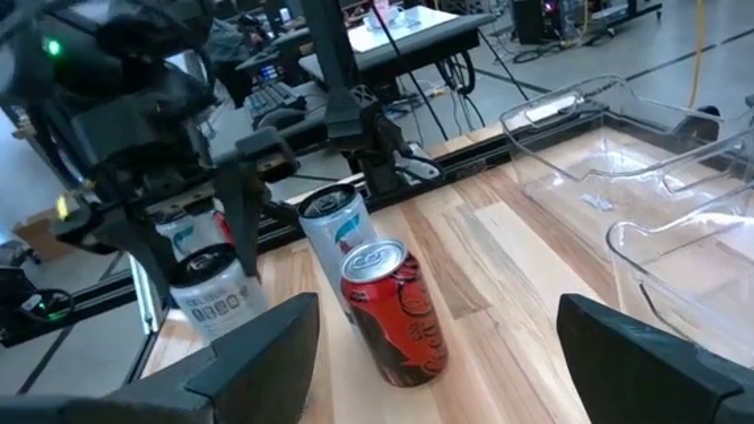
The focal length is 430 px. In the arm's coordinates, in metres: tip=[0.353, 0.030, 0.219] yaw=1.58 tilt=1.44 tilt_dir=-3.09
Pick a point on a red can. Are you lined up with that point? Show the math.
Red can: pixel (395, 314)
Going straight down, the gripper lands: below the picture
Gap right in the picture ~ -0.057 m
Gap up in the picture ~ 0.170 m
Picture right, in the arm's axes = (cos(yaw), sin(yaw)) = (cos(1.58), sin(1.58)) = (-0.009, 1.000)
Picture up, in the arm's axes = (-sin(yaw), cos(yaw)) = (-1.000, -0.009)
Move = gap right * picture right + gap up * picture up = -0.057 * (-0.009, 1.000) + 0.170 * (-1.000, -0.009) = (-0.169, -0.059) m
New position = tip + move = (0.353, 0.030) + (-0.169, -0.059) = (0.184, -0.029) m
Length of the move = sqrt((-0.169)**2 + (-0.059)**2) = 0.179 m
Lined up (within 0.02 m)? 0.179 >= 0.02, so no
